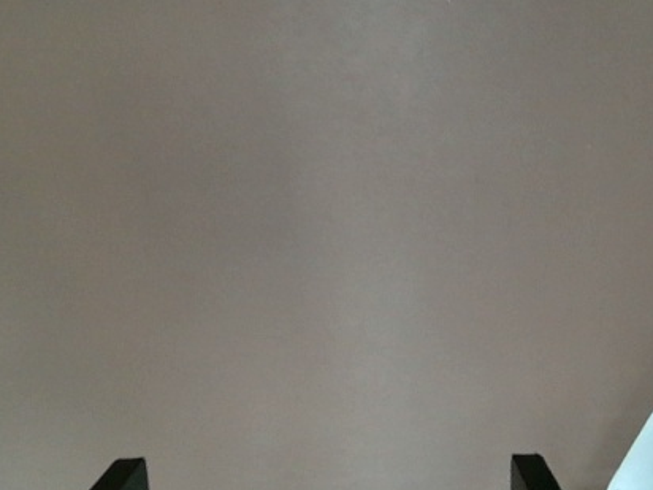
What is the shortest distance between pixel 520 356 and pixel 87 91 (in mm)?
530

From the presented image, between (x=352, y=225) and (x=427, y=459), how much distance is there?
45.9cm

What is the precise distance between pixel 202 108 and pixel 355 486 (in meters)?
0.644

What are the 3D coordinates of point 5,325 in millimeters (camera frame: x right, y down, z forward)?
(-310, 78, 614)

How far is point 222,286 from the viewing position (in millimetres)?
595

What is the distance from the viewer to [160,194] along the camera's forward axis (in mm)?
516

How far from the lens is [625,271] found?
61.5 centimetres

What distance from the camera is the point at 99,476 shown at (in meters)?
0.825

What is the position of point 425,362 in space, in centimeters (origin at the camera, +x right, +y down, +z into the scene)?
(11.5, 13.5, 70.0)

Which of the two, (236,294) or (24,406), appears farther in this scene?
(24,406)

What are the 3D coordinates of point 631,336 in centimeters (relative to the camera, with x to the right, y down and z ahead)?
(35.7, 10.8, 69.2)

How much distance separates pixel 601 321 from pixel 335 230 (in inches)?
13.29

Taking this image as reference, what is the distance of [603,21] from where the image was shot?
0.429 metres

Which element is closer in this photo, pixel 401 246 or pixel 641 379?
pixel 401 246

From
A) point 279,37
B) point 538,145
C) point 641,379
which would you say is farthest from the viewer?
point 641,379

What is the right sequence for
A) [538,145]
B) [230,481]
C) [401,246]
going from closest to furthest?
[538,145] → [401,246] → [230,481]

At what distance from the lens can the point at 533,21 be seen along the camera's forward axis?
427 mm

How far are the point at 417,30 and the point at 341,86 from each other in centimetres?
6.8

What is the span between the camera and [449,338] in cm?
67.2

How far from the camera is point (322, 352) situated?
67.5 centimetres

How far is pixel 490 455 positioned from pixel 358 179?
1.774 ft

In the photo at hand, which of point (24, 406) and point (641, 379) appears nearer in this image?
point (24, 406)

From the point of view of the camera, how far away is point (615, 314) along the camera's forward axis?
0.662 metres
